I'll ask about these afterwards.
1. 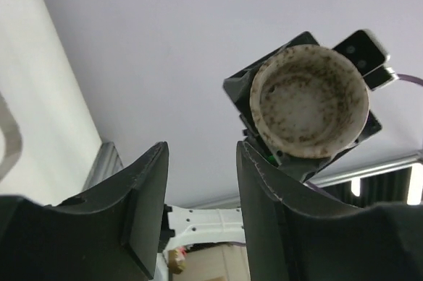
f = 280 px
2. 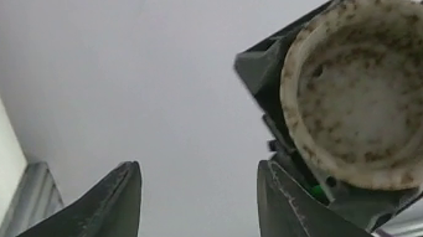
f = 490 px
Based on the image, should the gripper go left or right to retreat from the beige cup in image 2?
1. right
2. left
2. left
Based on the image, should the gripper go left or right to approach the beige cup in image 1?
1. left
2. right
2. right
